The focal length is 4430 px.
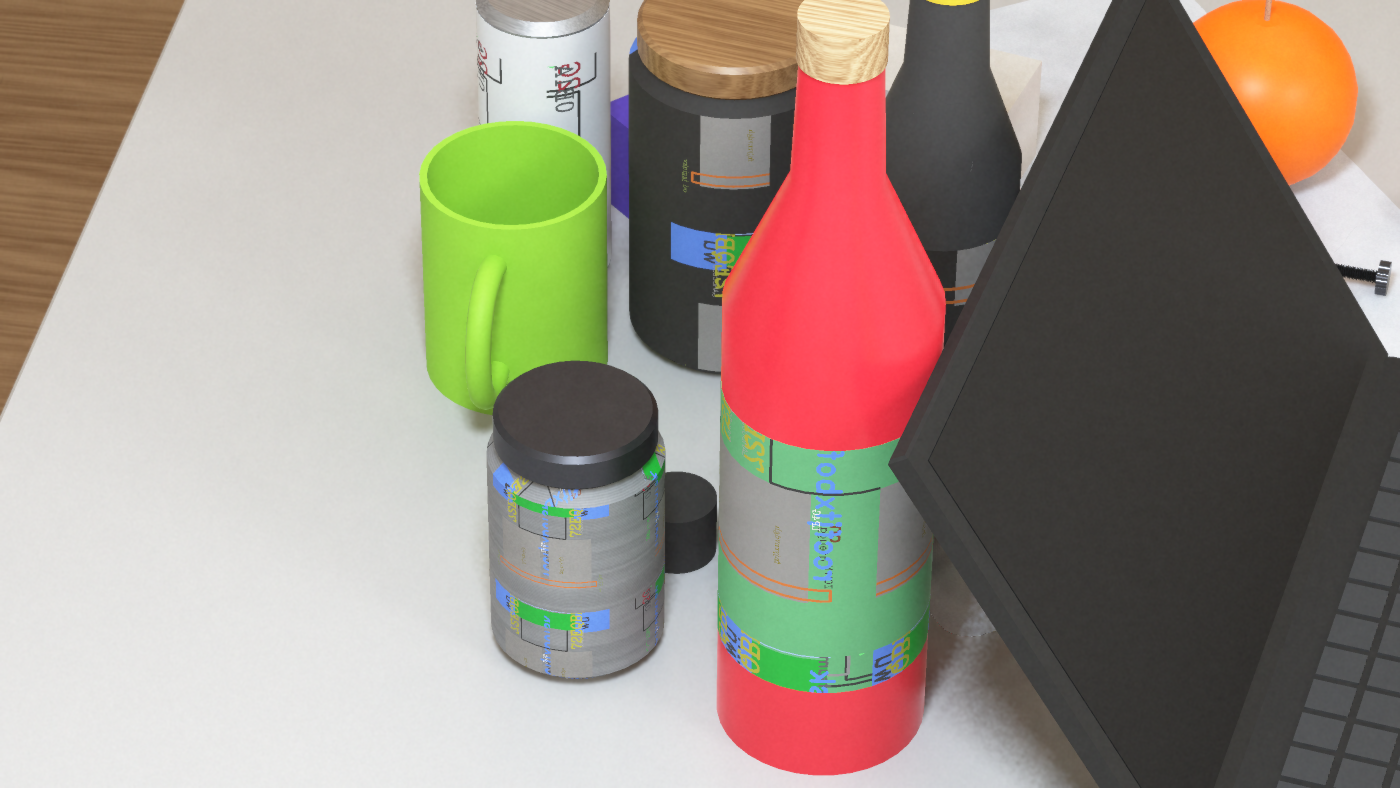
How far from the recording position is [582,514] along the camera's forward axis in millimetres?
1572

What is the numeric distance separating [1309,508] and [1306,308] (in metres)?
0.088

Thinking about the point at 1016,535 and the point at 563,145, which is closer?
the point at 1016,535

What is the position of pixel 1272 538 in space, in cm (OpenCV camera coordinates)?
(21.2, 5.4, 164.2)

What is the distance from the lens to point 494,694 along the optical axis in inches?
63.83

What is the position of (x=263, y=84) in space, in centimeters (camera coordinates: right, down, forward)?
(-19.0, -13.5, 193.0)

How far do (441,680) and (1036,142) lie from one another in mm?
413

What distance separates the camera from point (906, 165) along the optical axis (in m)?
1.630

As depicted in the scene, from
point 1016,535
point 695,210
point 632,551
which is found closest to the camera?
point 1016,535

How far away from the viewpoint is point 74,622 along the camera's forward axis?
1651 millimetres

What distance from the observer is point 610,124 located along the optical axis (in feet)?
5.854

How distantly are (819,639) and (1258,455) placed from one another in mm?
206

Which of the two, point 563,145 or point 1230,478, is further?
point 563,145

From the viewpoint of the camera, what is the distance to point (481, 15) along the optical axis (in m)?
1.739

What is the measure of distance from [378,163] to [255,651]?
0.314 metres

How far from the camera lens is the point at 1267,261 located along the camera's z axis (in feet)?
5.578

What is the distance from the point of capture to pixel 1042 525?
59.34 inches
